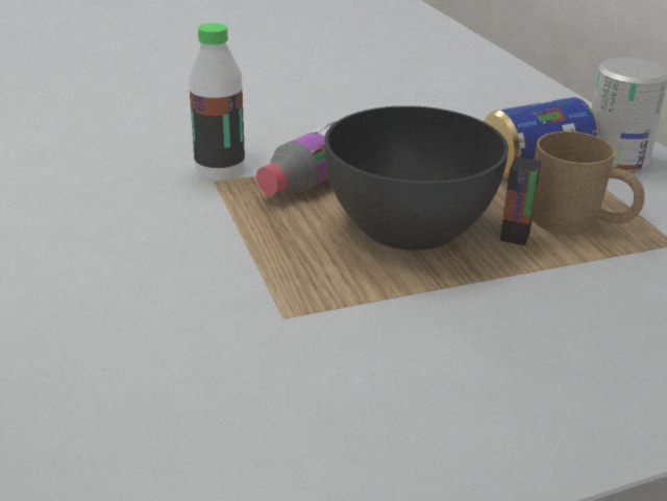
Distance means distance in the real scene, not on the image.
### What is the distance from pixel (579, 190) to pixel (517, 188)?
6.4 cm.

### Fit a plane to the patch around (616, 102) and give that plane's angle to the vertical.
0°.

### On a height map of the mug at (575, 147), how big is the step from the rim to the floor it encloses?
7.6 cm.

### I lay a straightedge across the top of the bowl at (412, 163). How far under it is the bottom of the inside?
8.6 cm.

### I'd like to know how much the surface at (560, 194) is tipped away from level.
87°.

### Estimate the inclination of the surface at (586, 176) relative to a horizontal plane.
89°.

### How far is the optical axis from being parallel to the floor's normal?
58°.

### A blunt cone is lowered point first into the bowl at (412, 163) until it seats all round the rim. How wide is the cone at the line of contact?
16.5 cm.

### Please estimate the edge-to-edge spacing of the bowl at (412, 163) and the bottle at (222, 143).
11.9 cm.

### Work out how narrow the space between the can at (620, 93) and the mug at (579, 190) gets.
9.5 cm.

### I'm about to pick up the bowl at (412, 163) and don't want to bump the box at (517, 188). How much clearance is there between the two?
0.4 cm.

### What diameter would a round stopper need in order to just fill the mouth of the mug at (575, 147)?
7.0 cm.

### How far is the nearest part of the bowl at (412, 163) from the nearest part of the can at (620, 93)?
17.1 cm.

